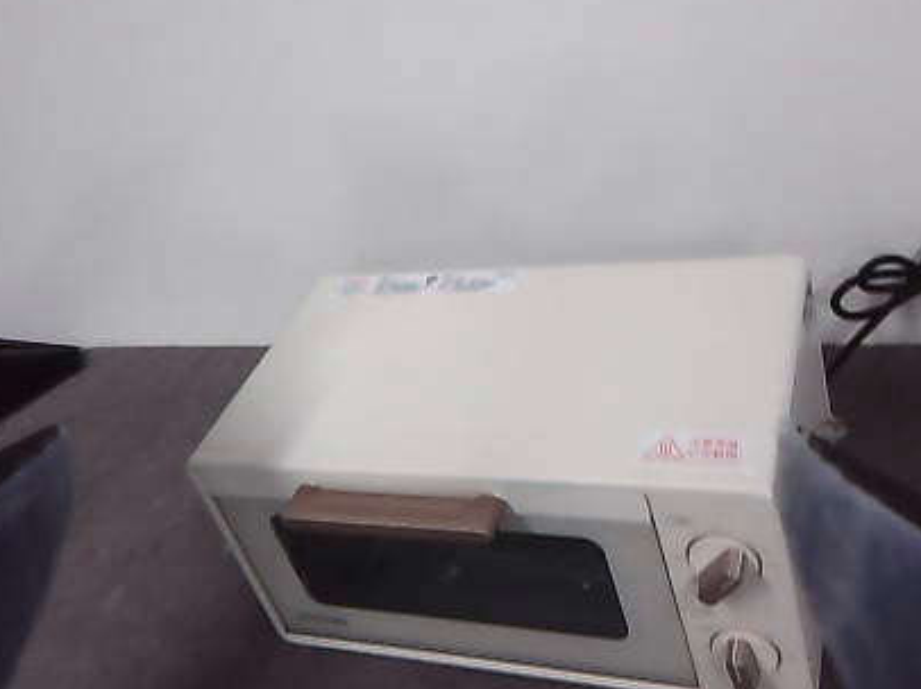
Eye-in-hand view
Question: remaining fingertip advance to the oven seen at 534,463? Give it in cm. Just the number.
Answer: 35.9

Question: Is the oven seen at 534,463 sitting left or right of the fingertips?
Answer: right

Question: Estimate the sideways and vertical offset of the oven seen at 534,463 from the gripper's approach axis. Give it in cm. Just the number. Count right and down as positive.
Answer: (5.3, 23.4)

